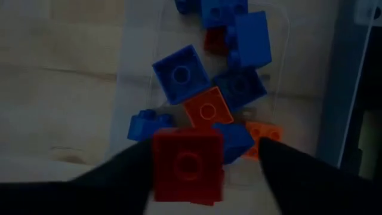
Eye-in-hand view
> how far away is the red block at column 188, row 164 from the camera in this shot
Approximately 0.082 m.
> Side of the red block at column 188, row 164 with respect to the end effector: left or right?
Left.
